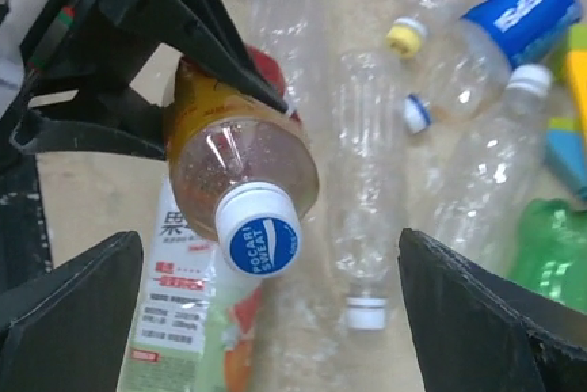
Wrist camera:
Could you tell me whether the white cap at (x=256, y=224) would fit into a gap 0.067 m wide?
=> Yes
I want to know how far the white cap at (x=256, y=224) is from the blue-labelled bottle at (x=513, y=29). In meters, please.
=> 0.333 m
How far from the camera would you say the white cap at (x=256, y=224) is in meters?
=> 0.184 m
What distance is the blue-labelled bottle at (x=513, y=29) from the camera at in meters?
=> 0.418 m
